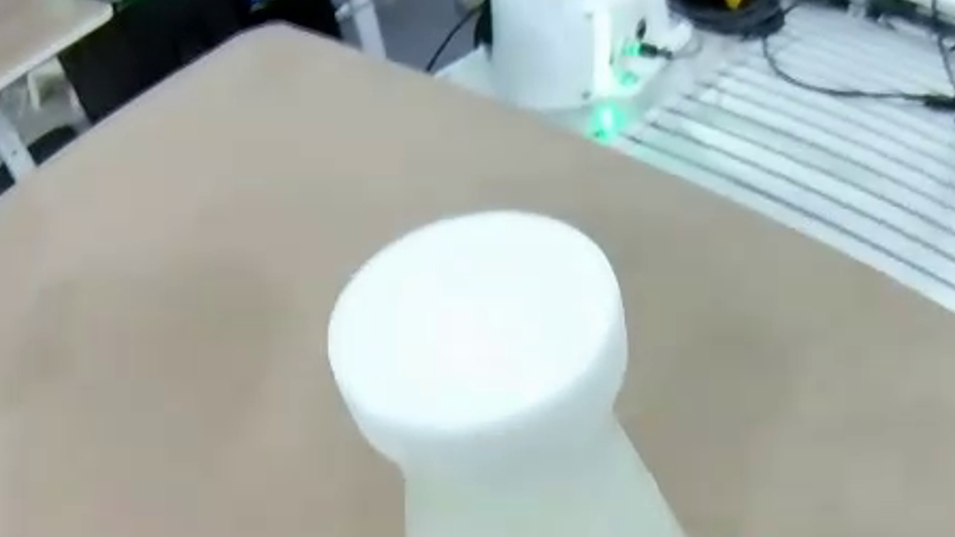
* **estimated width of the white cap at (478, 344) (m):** 0.049
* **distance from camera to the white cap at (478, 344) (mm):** 123
